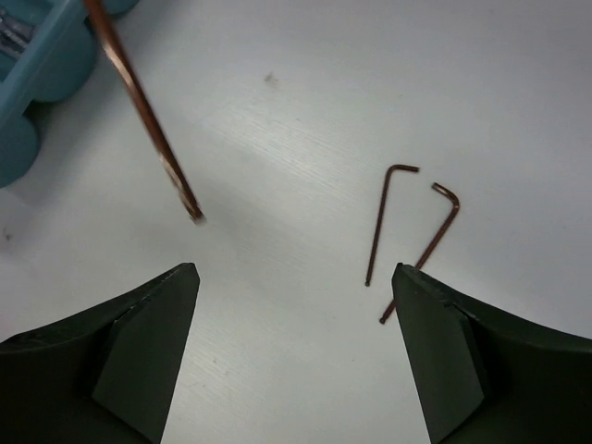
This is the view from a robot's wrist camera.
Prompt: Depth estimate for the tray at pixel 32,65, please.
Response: 340 millimeters

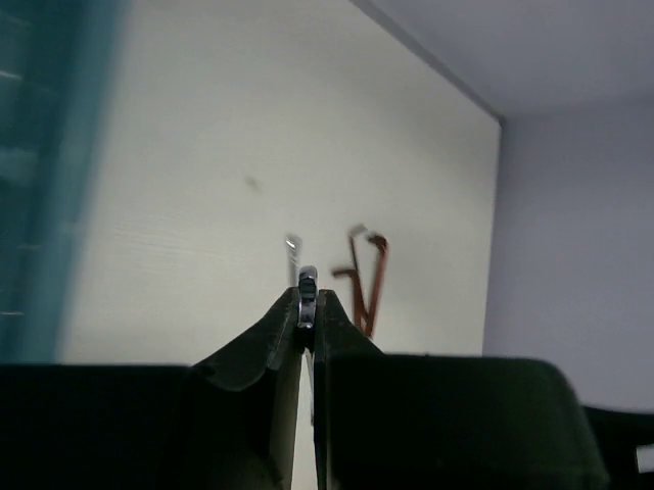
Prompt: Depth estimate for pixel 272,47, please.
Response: 411 millimeters

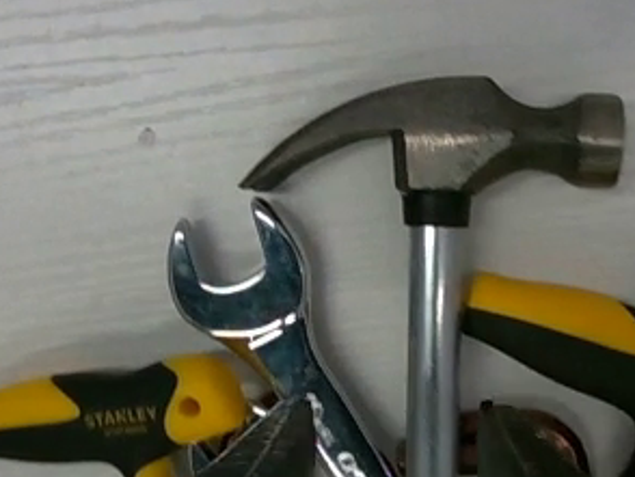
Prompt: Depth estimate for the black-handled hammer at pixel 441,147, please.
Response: 181 millimeters

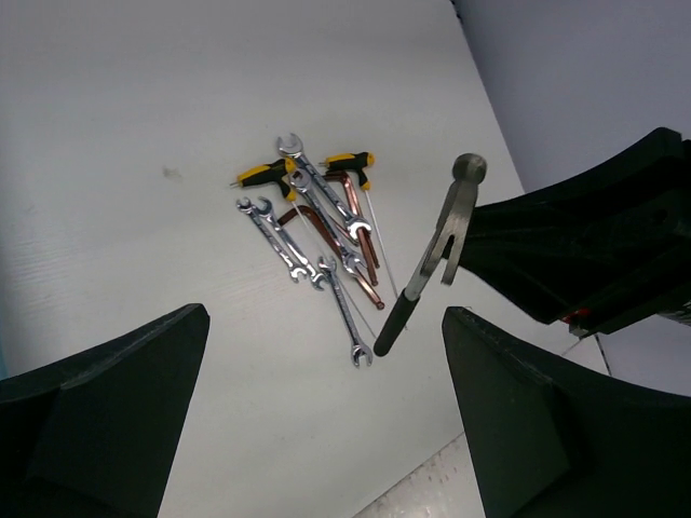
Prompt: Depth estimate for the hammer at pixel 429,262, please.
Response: 216 millimeters

